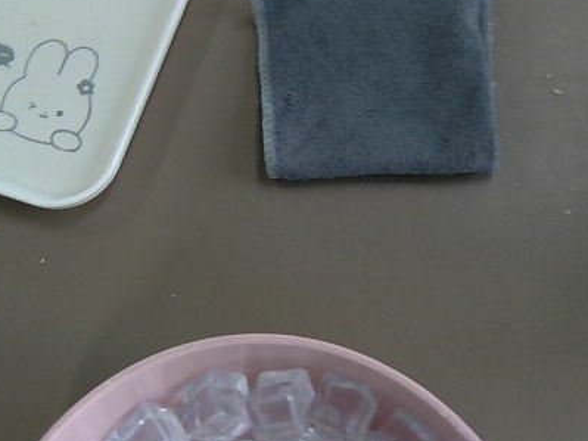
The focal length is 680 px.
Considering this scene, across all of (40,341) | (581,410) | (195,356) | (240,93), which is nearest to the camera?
(195,356)

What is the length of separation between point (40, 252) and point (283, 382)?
6.83 inches

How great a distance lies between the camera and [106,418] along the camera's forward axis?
0.26m

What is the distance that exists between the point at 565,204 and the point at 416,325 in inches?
3.95

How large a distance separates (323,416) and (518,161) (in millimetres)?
178

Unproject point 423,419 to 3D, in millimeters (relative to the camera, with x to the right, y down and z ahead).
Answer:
(49, 75, 254)

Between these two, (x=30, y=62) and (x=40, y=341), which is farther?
(x=30, y=62)

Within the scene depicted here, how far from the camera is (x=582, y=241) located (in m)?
0.34

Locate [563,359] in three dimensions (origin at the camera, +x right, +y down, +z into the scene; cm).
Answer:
(13.2, 6.8, 32.8)

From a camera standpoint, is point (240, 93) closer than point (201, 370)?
No

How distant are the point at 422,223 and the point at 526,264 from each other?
57mm

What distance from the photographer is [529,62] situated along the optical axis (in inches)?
14.74

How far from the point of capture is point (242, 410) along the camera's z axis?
0.882ft

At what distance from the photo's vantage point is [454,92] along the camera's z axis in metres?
0.36

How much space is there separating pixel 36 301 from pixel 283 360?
0.17 m

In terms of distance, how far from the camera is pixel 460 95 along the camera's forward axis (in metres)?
0.36

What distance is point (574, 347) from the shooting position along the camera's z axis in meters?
0.33

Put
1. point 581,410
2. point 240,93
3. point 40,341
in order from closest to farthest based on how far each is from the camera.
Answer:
1. point 581,410
2. point 40,341
3. point 240,93

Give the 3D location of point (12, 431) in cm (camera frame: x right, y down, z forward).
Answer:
(-14.3, 10.7, 34.5)

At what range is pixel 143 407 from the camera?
0.896 ft

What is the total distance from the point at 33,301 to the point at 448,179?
230 mm

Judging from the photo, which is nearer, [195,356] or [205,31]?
[195,356]

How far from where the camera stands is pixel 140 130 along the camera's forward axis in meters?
0.39
